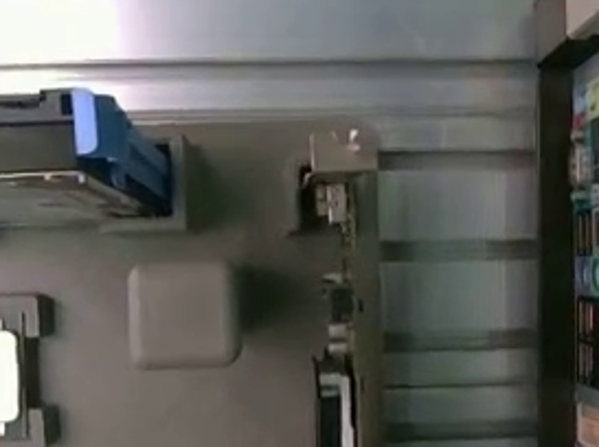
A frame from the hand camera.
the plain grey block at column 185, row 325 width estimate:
2.9 cm
